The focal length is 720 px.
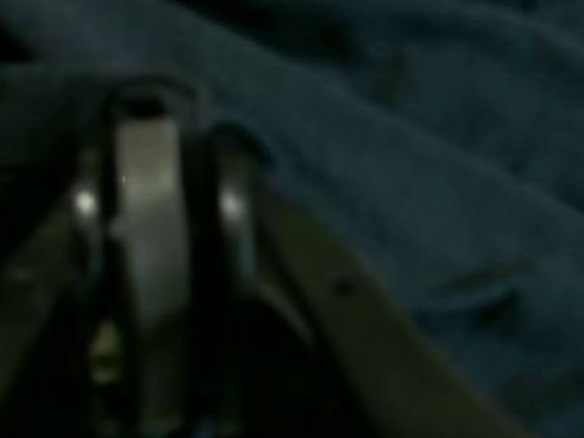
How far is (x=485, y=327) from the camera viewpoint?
0.197m

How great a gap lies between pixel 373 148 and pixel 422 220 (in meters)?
0.023

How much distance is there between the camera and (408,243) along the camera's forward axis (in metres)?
0.197

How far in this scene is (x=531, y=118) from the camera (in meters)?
0.209

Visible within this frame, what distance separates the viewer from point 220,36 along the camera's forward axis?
195 mm

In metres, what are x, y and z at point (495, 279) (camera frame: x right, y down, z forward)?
(0.051, 0.016, 0.197)

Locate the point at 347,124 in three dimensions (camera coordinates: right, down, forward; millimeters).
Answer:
(14, -25, 198)

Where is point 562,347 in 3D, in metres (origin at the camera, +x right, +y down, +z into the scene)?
(0.069, 0.034, 0.199)

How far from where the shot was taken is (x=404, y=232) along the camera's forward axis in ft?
0.649

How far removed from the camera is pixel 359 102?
7.88 inches

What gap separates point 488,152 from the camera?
208 mm

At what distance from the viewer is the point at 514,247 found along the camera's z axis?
203 millimetres

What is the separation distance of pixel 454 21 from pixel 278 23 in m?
0.047

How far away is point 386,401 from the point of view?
2.58 inches

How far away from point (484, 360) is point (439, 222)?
38 mm
